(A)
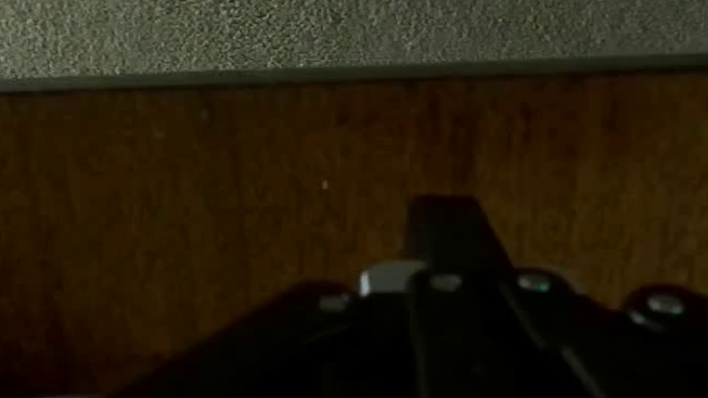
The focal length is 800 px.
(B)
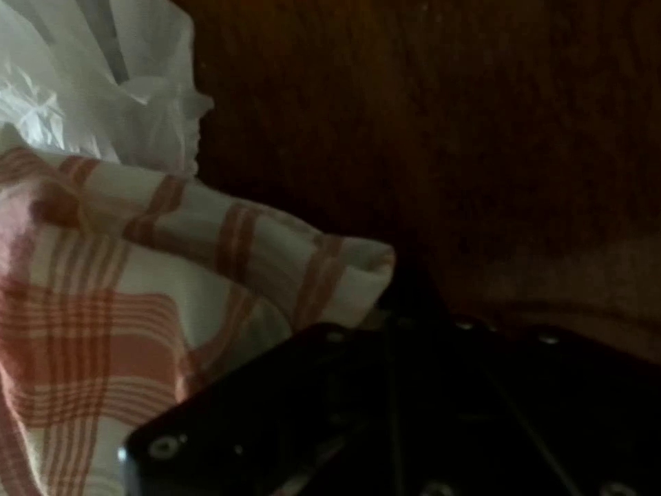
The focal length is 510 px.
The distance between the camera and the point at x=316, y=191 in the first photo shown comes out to 209 mm.
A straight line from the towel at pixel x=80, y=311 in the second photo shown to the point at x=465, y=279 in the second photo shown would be 115 mm long.
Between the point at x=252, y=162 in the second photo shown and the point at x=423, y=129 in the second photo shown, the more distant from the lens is the point at x=252, y=162 in the second photo shown.
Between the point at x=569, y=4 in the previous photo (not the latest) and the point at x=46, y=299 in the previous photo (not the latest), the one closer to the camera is the point at x=46, y=299 in the previous photo (not the latest).
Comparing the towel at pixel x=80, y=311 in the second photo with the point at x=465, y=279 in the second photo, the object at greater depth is the point at x=465, y=279 in the second photo.
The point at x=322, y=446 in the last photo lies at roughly 117 mm from the camera.
